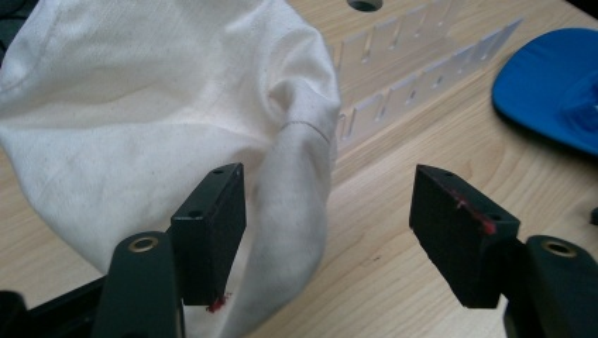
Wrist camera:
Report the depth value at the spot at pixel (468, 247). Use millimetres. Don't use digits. seventy-five millimetres
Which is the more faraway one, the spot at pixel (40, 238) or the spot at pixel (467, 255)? the spot at pixel (40, 238)
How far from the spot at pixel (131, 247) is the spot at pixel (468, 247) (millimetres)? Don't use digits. seventy-nine millimetres
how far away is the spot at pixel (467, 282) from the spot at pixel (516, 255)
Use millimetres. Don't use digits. fourteen millimetres
